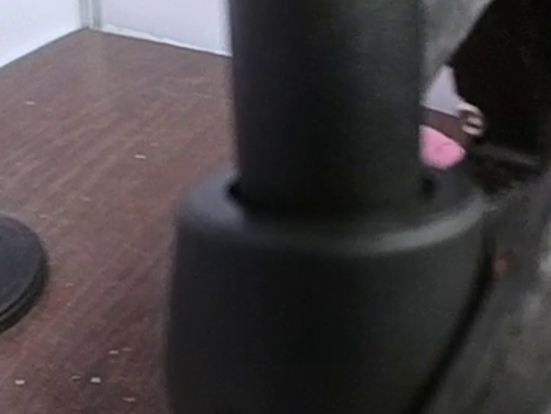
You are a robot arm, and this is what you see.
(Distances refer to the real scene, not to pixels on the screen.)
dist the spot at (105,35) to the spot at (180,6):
4.7 inches
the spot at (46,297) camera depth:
12.4 inches
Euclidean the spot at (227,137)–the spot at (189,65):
7.2 inches
